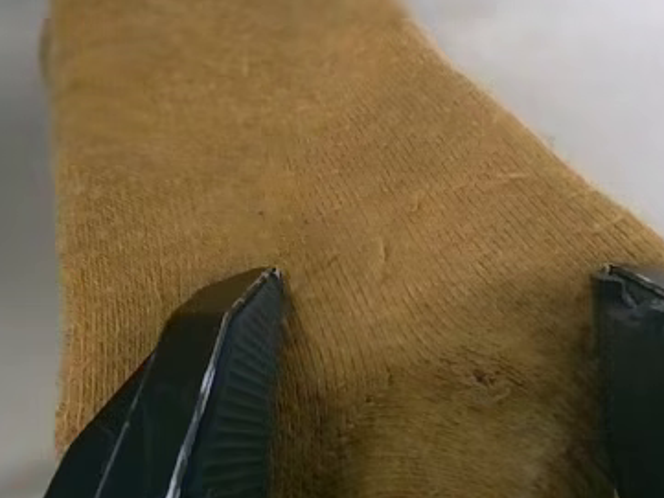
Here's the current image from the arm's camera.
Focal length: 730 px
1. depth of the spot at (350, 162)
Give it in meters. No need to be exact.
About 0.11 meters from the camera.
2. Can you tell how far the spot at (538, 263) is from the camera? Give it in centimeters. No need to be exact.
I'd estimate 10 centimeters.
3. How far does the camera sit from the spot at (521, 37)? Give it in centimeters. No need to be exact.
The camera is 16 centimeters from the spot at (521, 37).
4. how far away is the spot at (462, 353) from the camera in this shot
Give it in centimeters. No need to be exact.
About 9 centimeters from the camera.
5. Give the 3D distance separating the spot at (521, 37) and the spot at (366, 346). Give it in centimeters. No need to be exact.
It comes to 9 centimeters.
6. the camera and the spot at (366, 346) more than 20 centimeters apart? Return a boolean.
False
